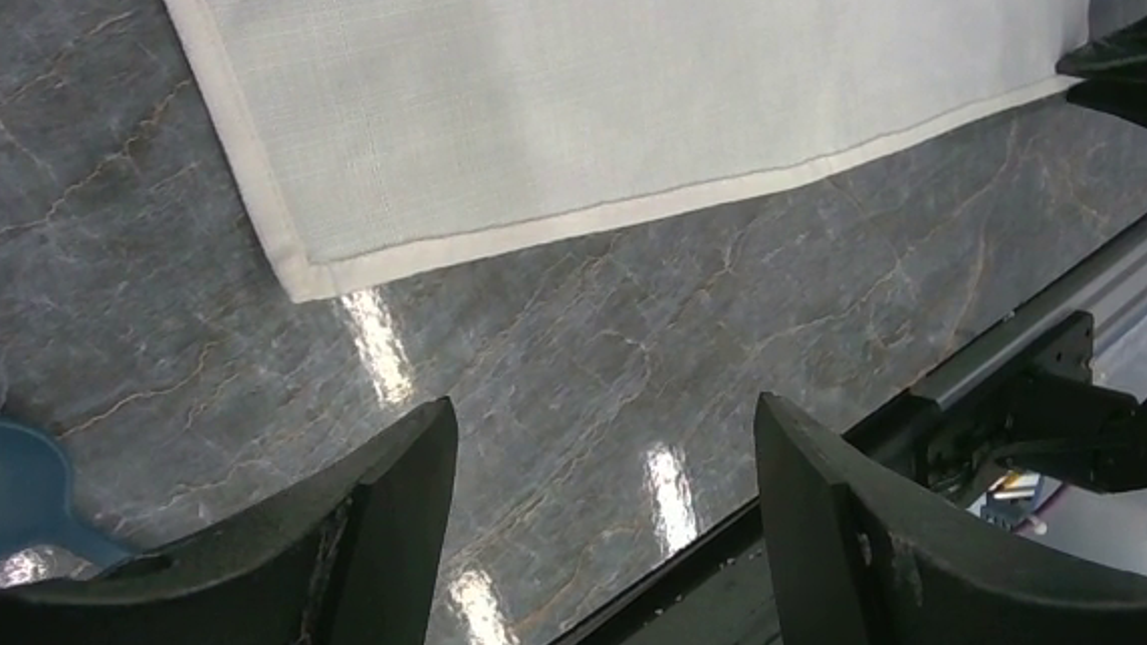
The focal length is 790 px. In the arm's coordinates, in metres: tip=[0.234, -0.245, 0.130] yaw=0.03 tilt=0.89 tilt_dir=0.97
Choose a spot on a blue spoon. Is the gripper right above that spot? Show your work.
Blue spoon: at (13, 471)
Spot straight below the gripper: (377, 317)
Gap right in the picture: about -0.096 m
Gap up in the picture: about -0.025 m
Picture right, in the arm's axes = (cos(yaw), sin(yaw)) = (cos(0.03), sin(0.03)) = (1.000, 0.030)
Picture up, in the arm's axes = (-sin(yaw), cos(yaw)) = (-0.030, 1.000)
Move = gap right * picture right + gap up * picture up = -0.096 * (1.000, 0.030) + (-0.025) * (-0.030, 1.000) = (-0.095, -0.028) m
New position = tip + move = (0.234, -0.245) + (-0.095, -0.028) = (0.139, -0.273) m
Distance to move = sqrt((-0.095)^2 + (-0.028)^2) = 0.099 m
Lined up (within 0.02 m)? 0.099 >= 0.02, so no
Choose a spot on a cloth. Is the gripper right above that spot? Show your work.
Cloth: at (469, 45)
Spot straight below the gripper: (377, 317)
Gap right in the picture: about 0.034 m
Gap up in the picture: about 0.083 m
Picture right, in the arm's axes = (cos(yaw), sin(yaw)) = (cos(0.03), sin(0.03)) = (1.000, 0.030)
Picture up, in the arm's axes = (-sin(yaw), cos(yaw)) = (-0.030, 1.000)
Move = gap right * picture right + gap up * picture up = 0.034 * (1.000, 0.030) + 0.083 * (-0.030, 1.000) = (0.032, 0.084) m
New position = tip + move = (0.234, -0.245) + (0.032, 0.084) = (0.266, -0.161) m
Distance to move = sqrt(0.032^2 + 0.084^2) = 0.090 m
Lined up (within 0.02 m)? 0.090 >= 0.02, so no
